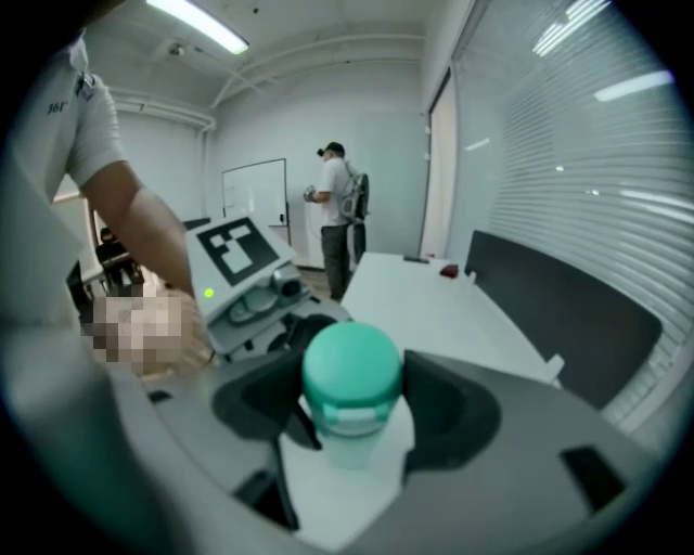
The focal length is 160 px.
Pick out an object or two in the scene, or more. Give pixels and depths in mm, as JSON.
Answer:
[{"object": "teal lid", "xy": [350, 373], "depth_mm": 74}]

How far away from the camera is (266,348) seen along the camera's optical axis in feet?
0.358

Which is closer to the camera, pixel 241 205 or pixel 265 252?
pixel 265 252

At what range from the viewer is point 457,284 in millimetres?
703

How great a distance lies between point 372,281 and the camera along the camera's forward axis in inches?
28.66

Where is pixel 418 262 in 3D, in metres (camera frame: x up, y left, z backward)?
(0.062, -0.431, -0.990)

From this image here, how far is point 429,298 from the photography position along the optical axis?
1.932 ft

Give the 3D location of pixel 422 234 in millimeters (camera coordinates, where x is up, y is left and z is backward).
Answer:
(507, -965, -2049)

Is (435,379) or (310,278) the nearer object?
(435,379)

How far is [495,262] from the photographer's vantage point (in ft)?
1.771

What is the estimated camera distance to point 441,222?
218.6cm

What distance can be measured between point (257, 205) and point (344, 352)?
268.0 centimetres

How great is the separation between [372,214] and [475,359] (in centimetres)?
204.0

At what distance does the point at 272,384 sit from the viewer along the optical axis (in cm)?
6.2

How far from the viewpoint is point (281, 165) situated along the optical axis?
1.856 metres

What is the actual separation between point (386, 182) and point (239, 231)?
7.173 feet

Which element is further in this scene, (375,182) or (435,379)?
(375,182)

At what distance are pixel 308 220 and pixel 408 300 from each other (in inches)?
91.12
